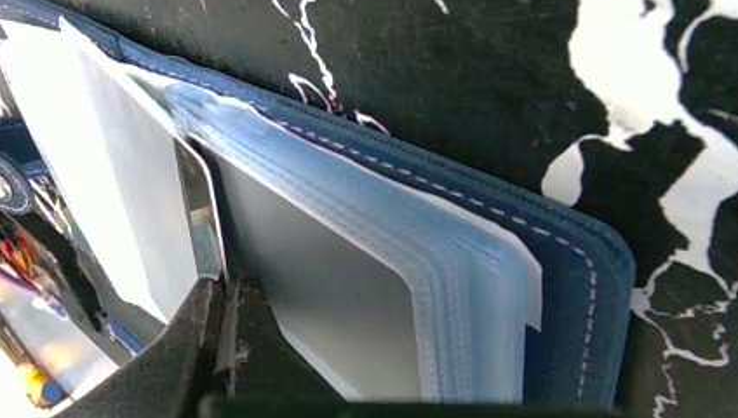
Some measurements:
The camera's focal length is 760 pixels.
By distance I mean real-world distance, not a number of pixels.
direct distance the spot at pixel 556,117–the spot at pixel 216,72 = 62 millimeters
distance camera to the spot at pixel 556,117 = 87 millimeters
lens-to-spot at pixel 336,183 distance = 108 millimeters
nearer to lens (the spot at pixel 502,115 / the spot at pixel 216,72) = the spot at pixel 502,115
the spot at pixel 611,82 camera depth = 79 millimeters
